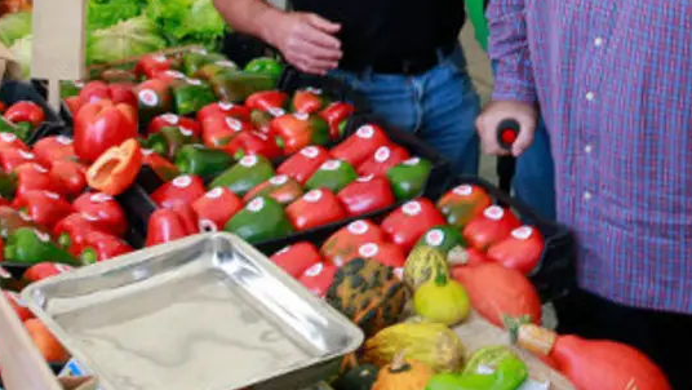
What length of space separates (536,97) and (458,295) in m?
0.81

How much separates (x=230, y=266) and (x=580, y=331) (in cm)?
88

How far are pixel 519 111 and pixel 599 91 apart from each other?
0.40 meters

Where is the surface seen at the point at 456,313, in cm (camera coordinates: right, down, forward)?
(20, 21, 243)

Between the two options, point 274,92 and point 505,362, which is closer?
point 505,362

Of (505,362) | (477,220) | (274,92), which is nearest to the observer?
(505,362)

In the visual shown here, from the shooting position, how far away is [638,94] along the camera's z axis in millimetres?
2591

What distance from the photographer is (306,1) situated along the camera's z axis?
3.62 metres

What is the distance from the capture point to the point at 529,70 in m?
3.10

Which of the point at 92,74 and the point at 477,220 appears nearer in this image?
the point at 477,220

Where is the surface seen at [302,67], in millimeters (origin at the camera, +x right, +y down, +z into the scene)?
(-111, -327, 3450)

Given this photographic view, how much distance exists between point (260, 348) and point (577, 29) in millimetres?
952

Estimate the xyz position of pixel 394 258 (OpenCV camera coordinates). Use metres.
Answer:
(0.09, 0.12, 2.63)

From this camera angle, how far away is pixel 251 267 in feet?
8.21

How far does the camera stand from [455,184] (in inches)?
116

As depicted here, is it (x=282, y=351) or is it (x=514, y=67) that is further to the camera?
(x=514, y=67)

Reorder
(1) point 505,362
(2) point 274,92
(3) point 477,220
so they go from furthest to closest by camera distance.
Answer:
1. (2) point 274,92
2. (3) point 477,220
3. (1) point 505,362

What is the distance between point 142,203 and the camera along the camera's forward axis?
3023 millimetres

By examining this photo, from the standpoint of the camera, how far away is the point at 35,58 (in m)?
3.51

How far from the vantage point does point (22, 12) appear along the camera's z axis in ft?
14.9

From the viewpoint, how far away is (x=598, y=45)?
2.65m

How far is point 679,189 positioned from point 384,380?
0.84 metres

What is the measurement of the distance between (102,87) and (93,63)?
513mm
